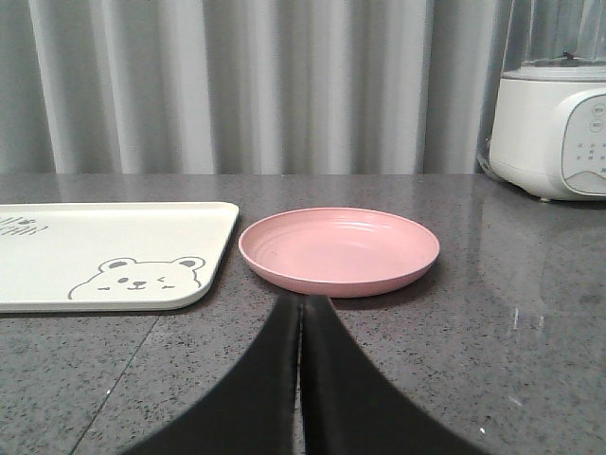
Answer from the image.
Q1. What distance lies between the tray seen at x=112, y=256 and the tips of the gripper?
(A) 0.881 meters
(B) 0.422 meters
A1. B

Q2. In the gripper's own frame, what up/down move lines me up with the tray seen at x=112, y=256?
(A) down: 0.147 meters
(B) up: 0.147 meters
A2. A

